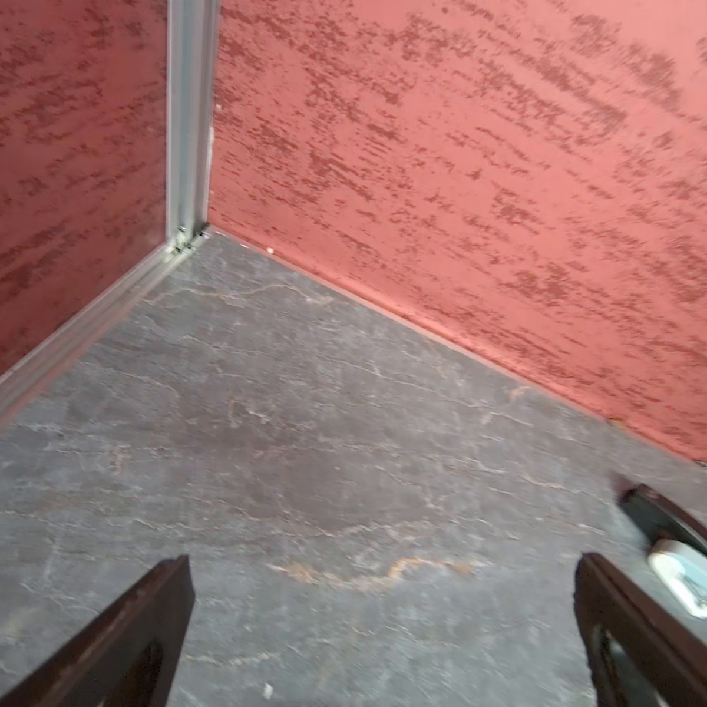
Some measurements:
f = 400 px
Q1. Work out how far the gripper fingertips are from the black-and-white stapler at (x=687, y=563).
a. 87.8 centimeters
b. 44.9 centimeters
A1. b.

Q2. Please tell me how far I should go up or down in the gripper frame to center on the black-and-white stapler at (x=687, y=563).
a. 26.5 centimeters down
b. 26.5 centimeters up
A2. a.

